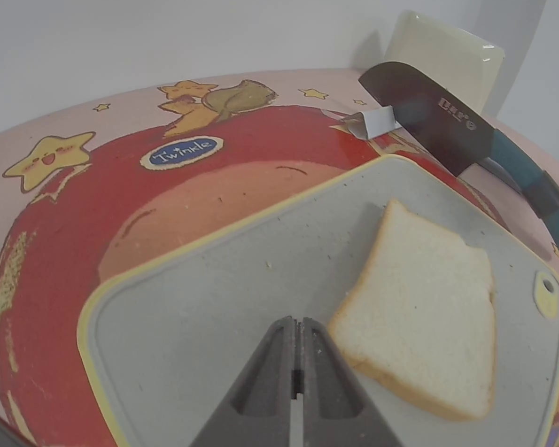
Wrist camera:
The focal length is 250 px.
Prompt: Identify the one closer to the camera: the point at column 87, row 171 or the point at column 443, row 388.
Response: The point at column 443, row 388

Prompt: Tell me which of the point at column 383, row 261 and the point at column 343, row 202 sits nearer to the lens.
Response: The point at column 383, row 261

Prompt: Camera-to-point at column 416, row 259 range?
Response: 11.2 centimetres

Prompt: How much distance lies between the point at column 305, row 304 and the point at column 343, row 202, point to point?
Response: 7.5 centimetres

